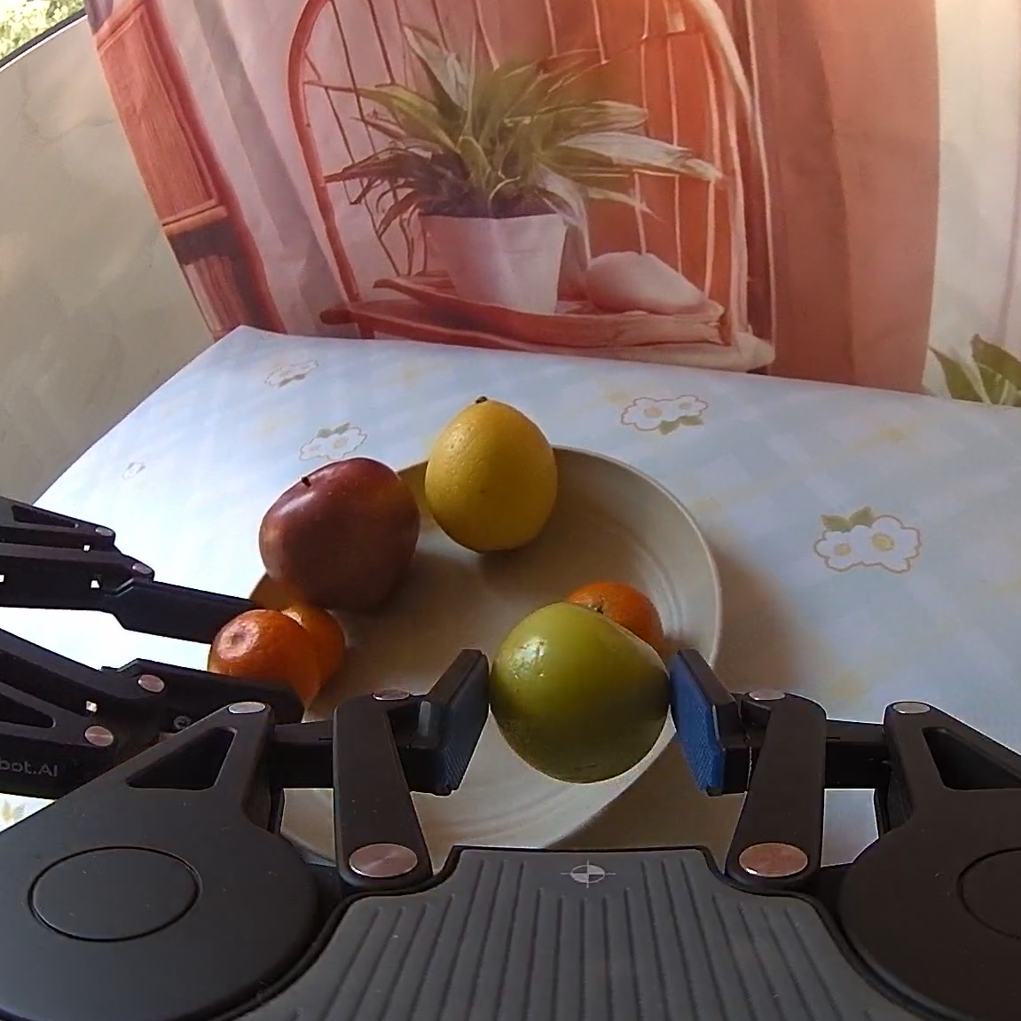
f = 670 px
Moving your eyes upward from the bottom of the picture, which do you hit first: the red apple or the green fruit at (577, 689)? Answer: The green fruit.
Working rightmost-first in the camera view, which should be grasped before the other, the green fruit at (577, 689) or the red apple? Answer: The green fruit.
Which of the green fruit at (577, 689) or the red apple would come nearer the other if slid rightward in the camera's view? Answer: The red apple.
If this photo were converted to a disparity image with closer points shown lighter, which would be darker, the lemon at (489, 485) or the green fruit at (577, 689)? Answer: The lemon.
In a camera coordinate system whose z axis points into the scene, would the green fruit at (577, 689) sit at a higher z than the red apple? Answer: No.
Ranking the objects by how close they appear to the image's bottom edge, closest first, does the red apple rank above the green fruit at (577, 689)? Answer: No.
